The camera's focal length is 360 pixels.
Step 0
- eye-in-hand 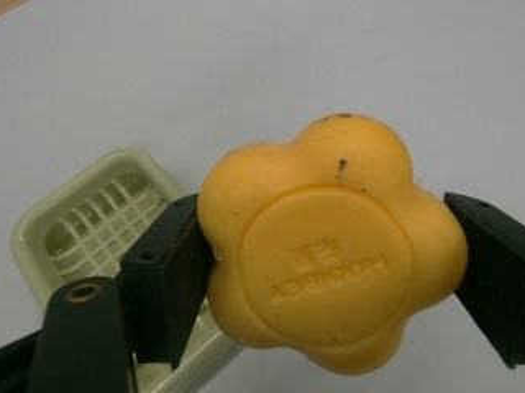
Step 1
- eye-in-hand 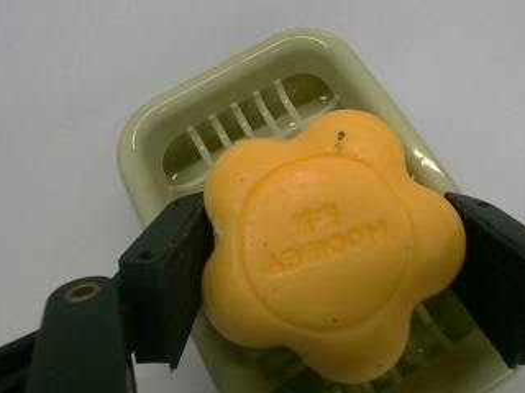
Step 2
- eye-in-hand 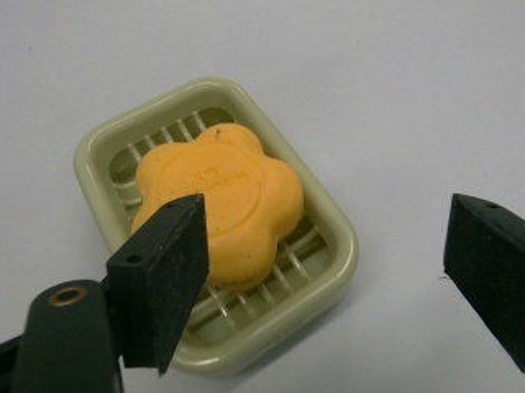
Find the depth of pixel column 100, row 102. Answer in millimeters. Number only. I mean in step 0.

260

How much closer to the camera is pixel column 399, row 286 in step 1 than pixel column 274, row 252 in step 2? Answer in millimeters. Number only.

63

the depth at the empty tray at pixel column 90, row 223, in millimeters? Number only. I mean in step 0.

208

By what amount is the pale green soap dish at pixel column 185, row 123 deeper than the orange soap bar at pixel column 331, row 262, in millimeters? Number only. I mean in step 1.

57

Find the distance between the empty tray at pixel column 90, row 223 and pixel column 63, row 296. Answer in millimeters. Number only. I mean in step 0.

154

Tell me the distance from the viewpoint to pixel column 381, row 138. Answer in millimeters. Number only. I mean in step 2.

193

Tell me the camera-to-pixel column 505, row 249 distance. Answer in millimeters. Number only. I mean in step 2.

71

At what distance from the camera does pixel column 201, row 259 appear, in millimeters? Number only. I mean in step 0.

84

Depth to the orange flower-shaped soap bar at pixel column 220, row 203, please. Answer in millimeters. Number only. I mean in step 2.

124

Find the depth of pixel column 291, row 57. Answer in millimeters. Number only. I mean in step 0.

256

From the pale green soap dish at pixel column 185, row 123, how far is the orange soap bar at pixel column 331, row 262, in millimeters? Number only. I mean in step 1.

78

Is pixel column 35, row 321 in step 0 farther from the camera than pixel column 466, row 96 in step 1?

yes

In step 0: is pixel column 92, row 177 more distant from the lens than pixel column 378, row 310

yes

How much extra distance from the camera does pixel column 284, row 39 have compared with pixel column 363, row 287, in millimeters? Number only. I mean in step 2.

74

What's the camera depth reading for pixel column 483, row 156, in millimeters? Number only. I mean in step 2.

183

